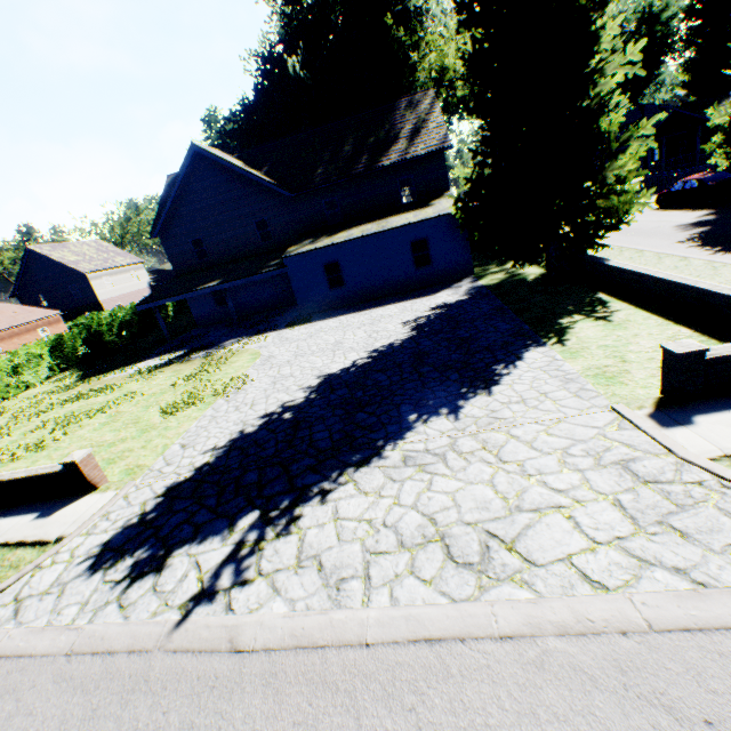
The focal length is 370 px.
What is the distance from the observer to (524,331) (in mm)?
10711

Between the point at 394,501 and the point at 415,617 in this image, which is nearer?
the point at 415,617

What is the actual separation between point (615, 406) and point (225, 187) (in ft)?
84.7

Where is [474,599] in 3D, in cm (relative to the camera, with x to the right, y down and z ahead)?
(119, 255, 399)

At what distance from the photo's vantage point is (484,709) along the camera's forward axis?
3.12 meters

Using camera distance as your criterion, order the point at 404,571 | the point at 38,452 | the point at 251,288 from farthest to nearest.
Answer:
the point at 251,288, the point at 38,452, the point at 404,571

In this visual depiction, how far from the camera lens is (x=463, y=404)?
783 cm

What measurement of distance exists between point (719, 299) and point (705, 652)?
7.94 m

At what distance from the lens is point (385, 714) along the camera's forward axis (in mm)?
3268

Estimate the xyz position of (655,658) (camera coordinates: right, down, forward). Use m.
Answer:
(2.49, 2.52, 3.14)

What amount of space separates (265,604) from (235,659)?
608 mm

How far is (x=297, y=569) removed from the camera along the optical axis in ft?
16.1

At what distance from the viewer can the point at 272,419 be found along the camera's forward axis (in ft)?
31.3

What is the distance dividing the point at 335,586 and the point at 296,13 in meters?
46.2

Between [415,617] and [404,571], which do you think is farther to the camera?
[404,571]

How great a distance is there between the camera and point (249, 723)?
3467mm

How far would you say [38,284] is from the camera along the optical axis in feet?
147

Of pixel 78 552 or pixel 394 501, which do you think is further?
pixel 78 552

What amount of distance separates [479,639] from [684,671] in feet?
5.37

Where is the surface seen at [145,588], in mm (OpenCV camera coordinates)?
(-3182, 3231, 5289)

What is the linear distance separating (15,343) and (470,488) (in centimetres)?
4560

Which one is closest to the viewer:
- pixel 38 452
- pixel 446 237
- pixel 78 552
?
pixel 78 552

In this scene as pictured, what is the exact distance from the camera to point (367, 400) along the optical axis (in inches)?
362
